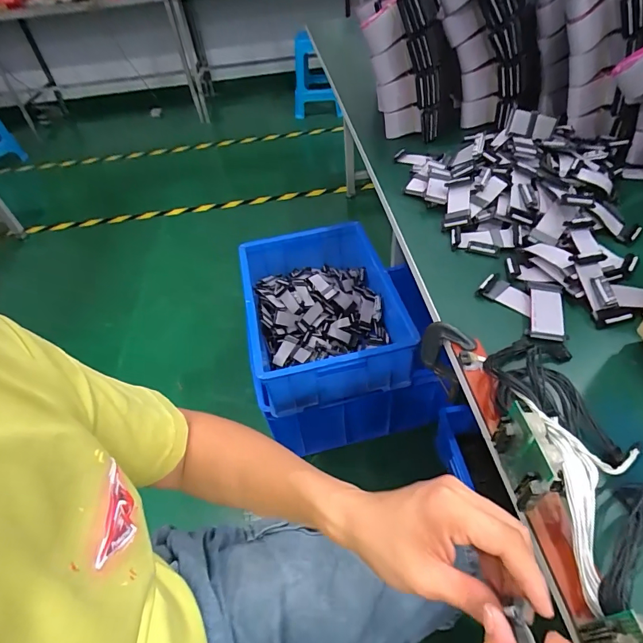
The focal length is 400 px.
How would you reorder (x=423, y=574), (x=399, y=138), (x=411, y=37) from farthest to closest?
(x=399, y=138) > (x=411, y=37) > (x=423, y=574)

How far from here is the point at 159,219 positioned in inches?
90.90

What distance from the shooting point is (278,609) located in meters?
0.406

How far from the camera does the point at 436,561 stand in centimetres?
26.9

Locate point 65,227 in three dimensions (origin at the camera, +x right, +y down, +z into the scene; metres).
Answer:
(-1.461, -0.540, 2.291)

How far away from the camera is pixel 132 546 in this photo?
0.950 feet

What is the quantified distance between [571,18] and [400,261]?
2.270 ft

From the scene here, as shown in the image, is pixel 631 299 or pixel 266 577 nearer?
pixel 266 577

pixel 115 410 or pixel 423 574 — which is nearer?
pixel 423 574

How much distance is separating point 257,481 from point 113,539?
5.09 inches

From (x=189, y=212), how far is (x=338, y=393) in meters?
1.807

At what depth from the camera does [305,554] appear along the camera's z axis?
45.3 centimetres

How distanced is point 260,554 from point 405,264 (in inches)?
36.98

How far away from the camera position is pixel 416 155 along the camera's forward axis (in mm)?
764

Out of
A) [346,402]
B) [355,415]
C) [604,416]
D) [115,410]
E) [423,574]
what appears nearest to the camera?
[423,574]

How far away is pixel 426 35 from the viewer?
0.700 meters

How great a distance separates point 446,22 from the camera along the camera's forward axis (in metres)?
0.682

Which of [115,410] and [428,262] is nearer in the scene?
[115,410]

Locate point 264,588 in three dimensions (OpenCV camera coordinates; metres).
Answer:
(-0.058, 0.273, 0.410)

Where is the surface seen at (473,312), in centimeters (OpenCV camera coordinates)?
(22.4, -1.4, 59.0)

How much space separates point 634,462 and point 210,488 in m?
0.394

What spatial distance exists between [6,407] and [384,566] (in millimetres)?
263

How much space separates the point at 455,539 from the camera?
26.2 centimetres
